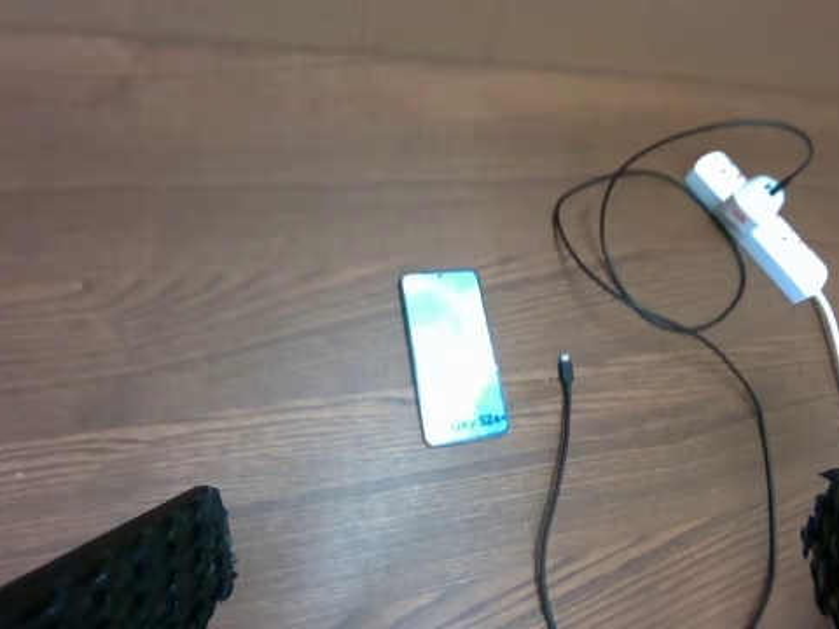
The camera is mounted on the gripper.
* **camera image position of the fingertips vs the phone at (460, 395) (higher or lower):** lower
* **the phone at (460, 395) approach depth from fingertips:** 343 millimeters
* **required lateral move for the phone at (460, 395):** left
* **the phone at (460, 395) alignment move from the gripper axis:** left 37 millimeters, down 208 millimeters
